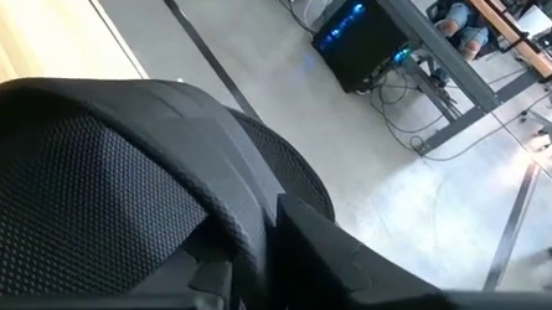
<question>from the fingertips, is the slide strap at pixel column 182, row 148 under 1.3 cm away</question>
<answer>no</answer>
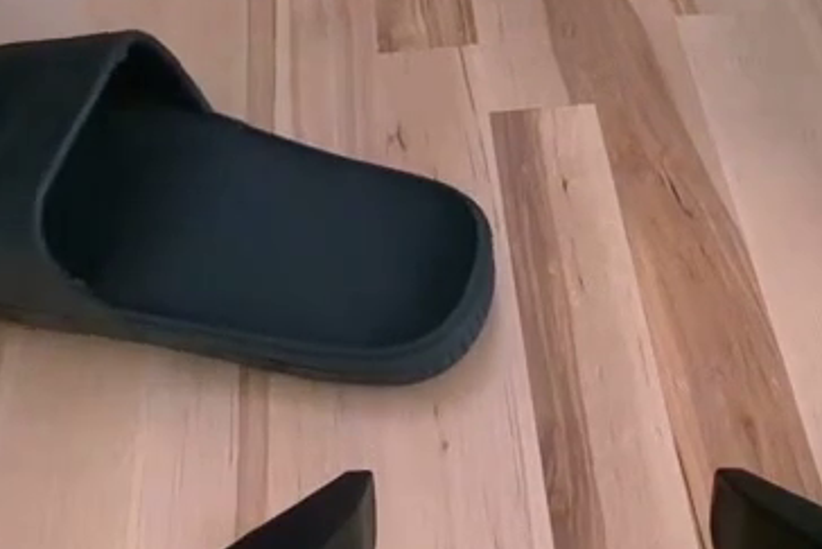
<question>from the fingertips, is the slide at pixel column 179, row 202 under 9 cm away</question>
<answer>no</answer>
